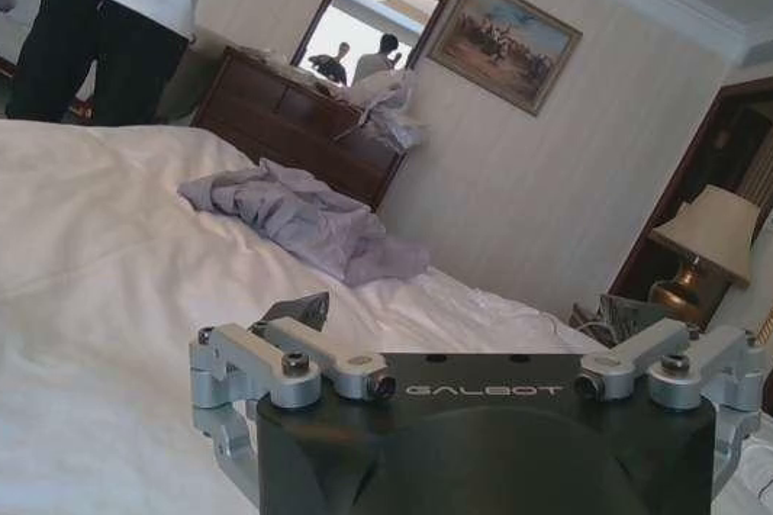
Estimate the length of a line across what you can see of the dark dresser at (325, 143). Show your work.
Real size ≈ 111.9 cm
Edges: (211, 88), (393, 176)
Apparent size = √((393 − 211)² + (176 − 88)²) = 202 px
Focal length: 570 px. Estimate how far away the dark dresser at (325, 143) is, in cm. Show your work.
Depth = focal length × real size ÷ apparent size = 570 × 111.9 ÷ 202 = 315.8 cm
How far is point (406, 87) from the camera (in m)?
3.223
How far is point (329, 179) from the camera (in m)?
3.175
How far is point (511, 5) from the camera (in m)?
3.585
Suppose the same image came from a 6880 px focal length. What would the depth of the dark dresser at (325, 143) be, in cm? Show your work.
Depth = focal length × real size ÷ apparent size = 6880 × 111.9 ÷ 202 = 3811.2 cm
